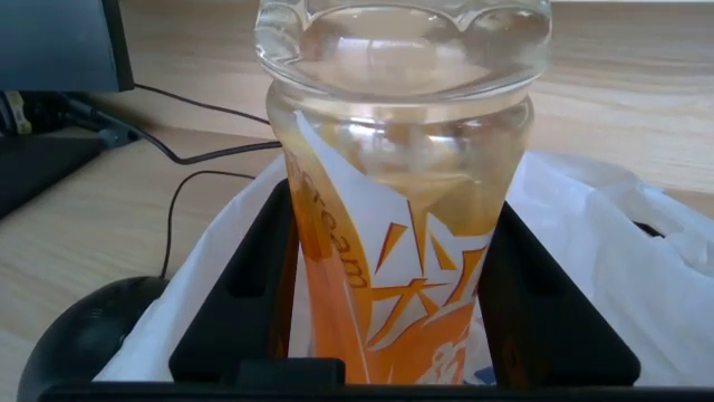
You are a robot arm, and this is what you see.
Estimate the camera's range to pixel (241, 317).
74mm
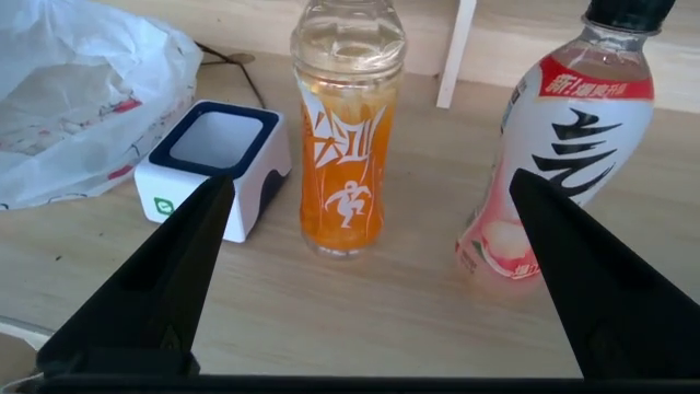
Estimate the camera's range to the orange bottle seen at (349, 130).
210mm
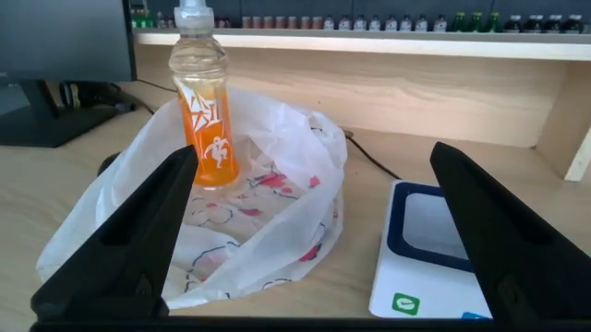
Estimate the camera's range to the bottle seen at (205, 111).
352mm
